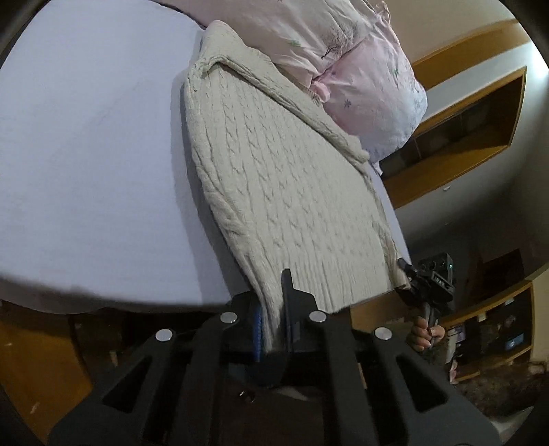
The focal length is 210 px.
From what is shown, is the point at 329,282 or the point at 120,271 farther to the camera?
the point at 329,282

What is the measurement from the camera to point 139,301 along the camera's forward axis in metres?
0.078

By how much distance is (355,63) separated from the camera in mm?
403

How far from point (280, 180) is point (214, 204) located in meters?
0.087

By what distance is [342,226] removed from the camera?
24.3cm

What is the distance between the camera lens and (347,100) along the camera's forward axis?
47.0 cm

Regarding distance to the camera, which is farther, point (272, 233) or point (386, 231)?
point (386, 231)

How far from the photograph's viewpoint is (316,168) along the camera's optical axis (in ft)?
0.848

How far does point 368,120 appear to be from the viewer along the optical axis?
529 millimetres

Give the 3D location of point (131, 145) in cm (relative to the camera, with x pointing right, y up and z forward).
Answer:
(-8.3, 4.7, 9.8)

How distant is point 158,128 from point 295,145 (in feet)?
0.539

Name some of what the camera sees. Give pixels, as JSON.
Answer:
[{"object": "cream cable-knit wool sweater", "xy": [274, 178]}, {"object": "pale lilac sheet", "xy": [85, 137]}]

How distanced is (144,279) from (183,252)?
26 mm

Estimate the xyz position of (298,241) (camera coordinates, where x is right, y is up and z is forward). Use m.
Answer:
(0.020, -0.012, 0.168)

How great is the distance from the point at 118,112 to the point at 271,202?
130mm

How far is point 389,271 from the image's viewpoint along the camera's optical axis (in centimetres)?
33.3

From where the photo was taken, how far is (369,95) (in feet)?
1.494

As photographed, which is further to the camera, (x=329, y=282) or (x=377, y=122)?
(x=377, y=122)
